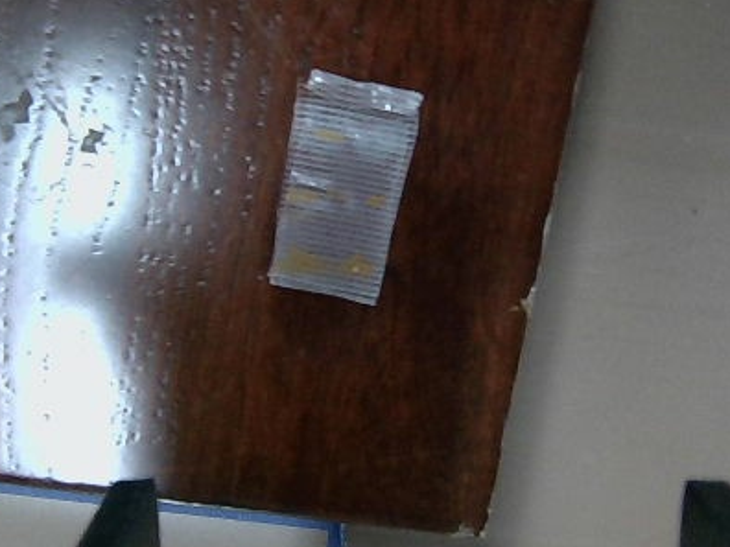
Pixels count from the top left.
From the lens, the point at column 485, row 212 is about 9 inches away.
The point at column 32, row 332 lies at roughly 9 inches from the camera.
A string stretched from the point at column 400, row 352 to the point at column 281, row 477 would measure 2 inches.
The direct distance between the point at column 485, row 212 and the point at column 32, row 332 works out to 5 inches.
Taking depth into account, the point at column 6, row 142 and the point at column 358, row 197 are 4 inches apart.
